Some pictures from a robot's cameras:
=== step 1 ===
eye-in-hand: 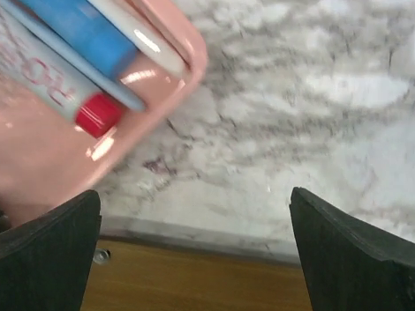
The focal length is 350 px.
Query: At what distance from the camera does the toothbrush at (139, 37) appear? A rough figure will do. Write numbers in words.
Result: Twenty-three centimetres
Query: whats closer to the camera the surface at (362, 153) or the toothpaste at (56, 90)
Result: The toothpaste at (56, 90)
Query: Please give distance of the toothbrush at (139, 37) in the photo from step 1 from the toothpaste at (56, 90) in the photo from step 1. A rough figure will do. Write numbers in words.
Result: Six centimetres
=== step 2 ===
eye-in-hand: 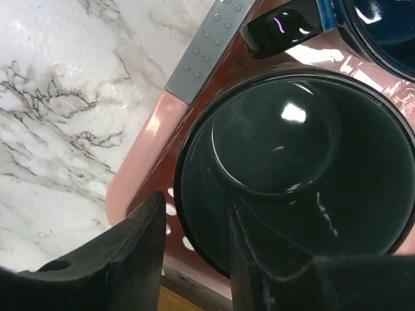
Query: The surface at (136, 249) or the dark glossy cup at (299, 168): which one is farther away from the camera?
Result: The dark glossy cup at (299, 168)
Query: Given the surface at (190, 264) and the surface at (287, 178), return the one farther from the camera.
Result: The surface at (287, 178)
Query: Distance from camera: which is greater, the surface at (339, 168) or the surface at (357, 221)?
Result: The surface at (339, 168)
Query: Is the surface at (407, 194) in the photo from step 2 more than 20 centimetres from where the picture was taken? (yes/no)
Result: No
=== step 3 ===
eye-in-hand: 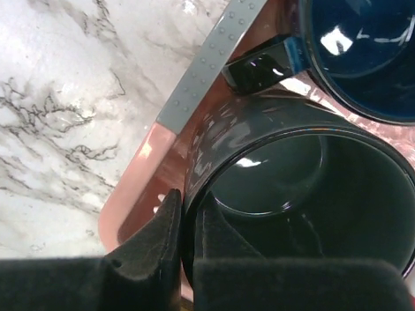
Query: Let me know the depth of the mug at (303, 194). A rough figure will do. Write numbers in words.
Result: Twenty centimetres
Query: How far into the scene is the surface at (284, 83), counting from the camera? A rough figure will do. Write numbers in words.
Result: Twenty-one centimetres
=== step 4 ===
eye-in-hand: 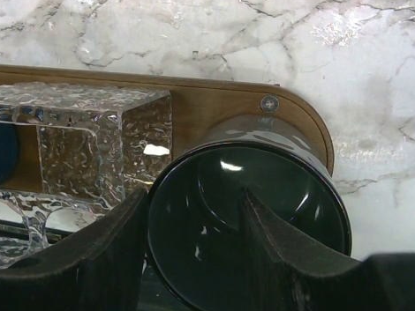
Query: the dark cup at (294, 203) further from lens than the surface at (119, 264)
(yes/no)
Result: Yes
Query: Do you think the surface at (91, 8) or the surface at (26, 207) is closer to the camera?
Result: The surface at (26, 207)
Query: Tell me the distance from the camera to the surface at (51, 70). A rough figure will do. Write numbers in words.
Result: Twenty-four centimetres
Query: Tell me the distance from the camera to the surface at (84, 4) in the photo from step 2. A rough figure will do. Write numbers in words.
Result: Nineteen centimetres
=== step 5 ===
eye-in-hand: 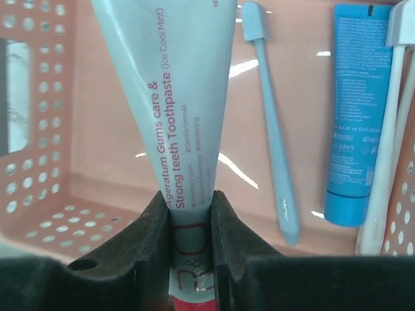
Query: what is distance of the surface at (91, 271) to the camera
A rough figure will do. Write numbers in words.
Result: Seven centimetres
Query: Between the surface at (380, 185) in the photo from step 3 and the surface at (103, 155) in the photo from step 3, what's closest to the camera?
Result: The surface at (380, 185) in the photo from step 3
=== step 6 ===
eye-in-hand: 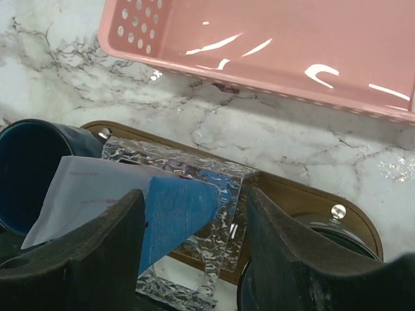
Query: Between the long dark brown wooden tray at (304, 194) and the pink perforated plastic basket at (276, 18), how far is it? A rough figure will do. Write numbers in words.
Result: Sixteen centimetres
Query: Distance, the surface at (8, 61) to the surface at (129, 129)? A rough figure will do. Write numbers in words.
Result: Twenty centimetres
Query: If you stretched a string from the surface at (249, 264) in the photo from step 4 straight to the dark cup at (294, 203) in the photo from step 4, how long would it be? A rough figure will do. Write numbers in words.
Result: Eleven centimetres
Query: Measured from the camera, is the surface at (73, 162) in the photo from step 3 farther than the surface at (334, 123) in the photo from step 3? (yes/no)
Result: Yes
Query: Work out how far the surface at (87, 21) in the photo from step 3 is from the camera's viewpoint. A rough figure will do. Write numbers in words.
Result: Twenty centimetres
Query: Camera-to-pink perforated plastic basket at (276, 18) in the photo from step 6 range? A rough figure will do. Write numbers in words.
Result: Thirty-two centimetres
